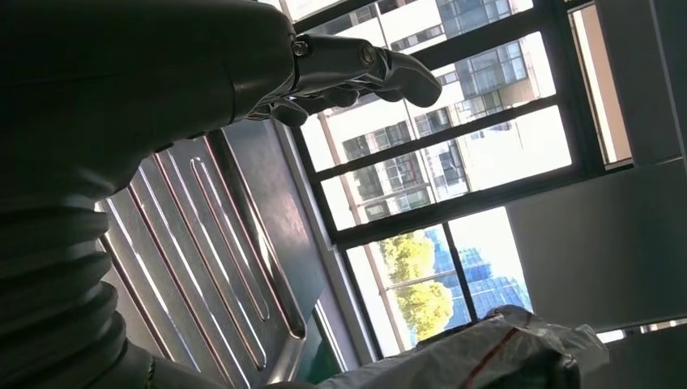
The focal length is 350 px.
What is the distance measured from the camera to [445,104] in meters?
2.966

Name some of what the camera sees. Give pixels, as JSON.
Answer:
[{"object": "tray", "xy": [219, 268]}]
